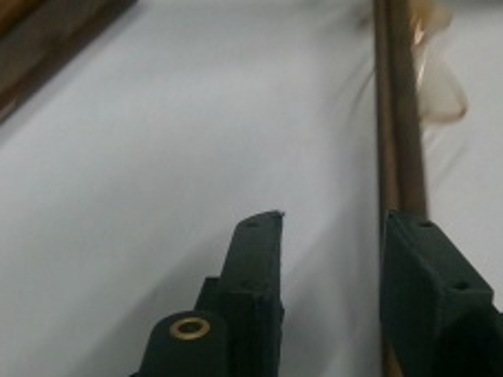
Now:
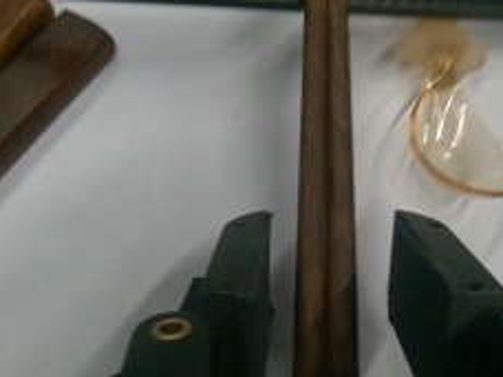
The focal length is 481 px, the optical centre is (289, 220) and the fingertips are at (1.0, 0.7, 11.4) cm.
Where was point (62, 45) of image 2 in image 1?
out of view
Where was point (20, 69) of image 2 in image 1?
[62, 1]
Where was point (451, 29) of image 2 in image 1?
out of view
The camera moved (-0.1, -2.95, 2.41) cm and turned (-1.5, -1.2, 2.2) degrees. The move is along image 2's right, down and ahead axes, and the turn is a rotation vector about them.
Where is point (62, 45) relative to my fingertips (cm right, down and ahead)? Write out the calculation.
Match in image 1: out of view, so can't triangulate
Depth by eye ≈ 12.5 cm
Right of the camera = (x − centre x) × depth ÷ focal length = (62 − 289) × 12.5 ÷ 481 = -5.9 cm
Down from the camera = (y − centre y) × depth ÷ focal length = (45 − 220) × 12.5 ÷ 481 = -4.5 cm
Offset = (right, down, depth) − fingertips = (-5.9, -4.5, 12.5) − (1.0, 0.7, 11.4) = (-6.9, -5.2, 1.1) cm
Between the fingers? no
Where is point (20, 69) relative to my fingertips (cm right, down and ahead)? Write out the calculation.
Match in image 1: (62, 1)
Lens distortion: small
With the camera's turn undone = (62, 1) rotated by (1.5, 1.2, -2.2) degrees = (63, -3)
Parallax in y = -3 − 69 = -72 px
Pixels from centre = -3 − 220 = -223 px
Depth = (focal length × move down − pixels from centre × move ahead) ÷ parallax = (481 × (-2.95) − (-223) × 2.41) ÷ (-72) = (-1418.95 − (-537.43)) ÷ (-72) = -881.52 ÷ (-72) = 12.2 cm
Right of the camera = (x − centre x) × depth ÷ focal length = (20 − 289) × 12.2 ÷ 481 = -6.8 cm
Down from the camera = (y − centre y) × depth ÷ focal length = (69 − 220) × 12.2 ÷ 481 = -3.8 cm
Offset = (right, down, depth) − fingertips = (-6.8, -3.8, 12.2) − (1.0, 0.7, 11.4) = (-7.8, -4.5, 0.8) cm
Between the fingers? no
